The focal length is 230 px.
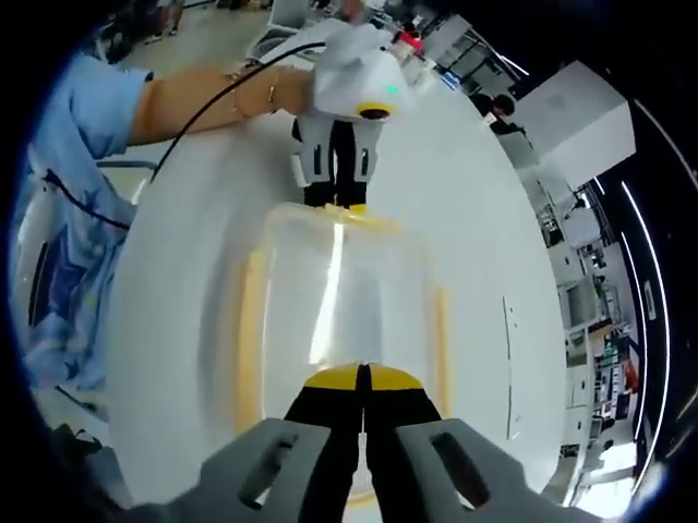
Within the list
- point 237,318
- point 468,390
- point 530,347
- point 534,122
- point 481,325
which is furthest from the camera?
point 534,122

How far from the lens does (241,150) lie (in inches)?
8.65

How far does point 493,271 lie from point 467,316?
0.151 metres

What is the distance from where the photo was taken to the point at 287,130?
0.265 meters

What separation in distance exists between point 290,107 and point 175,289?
200mm

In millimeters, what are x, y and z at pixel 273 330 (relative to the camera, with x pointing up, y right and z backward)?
(-56, -75, -180)

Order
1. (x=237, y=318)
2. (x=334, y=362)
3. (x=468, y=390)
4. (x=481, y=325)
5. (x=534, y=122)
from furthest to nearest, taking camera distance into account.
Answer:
(x=534, y=122), (x=481, y=325), (x=468, y=390), (x=334, y=362), (x=237, y=318)

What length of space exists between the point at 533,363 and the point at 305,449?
0.590 meters

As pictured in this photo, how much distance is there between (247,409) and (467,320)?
30.4cm

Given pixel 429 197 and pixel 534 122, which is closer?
pixel 429 197

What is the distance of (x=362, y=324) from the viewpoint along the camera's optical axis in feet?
0.738

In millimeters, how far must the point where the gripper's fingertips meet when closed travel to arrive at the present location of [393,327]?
117

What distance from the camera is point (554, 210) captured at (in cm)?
173.1

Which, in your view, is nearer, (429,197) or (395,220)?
(395,220)

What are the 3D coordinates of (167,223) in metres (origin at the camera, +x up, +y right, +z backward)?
(0.038, -0.181, -0.154)

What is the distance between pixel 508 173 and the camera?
2.719 feet

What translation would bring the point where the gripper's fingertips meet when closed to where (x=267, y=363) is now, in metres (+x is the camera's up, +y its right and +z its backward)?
(-0.026, -0.089, -0.039)

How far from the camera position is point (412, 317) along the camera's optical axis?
26.0 cm

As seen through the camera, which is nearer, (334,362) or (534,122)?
(334,362)

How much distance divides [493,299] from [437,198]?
21.0 cm

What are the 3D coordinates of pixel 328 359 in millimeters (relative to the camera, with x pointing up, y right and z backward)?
(-85, -30, -194)

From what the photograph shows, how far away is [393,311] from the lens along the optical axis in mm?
250

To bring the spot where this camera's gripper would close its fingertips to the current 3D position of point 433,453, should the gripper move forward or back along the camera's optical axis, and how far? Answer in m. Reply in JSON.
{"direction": "back", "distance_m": 0.084}

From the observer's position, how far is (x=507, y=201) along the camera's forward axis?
638mm

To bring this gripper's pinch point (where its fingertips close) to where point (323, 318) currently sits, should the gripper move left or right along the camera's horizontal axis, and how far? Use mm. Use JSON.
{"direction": "left", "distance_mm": 47}

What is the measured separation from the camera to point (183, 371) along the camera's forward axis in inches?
4.99

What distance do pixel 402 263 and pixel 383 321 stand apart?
0.081m
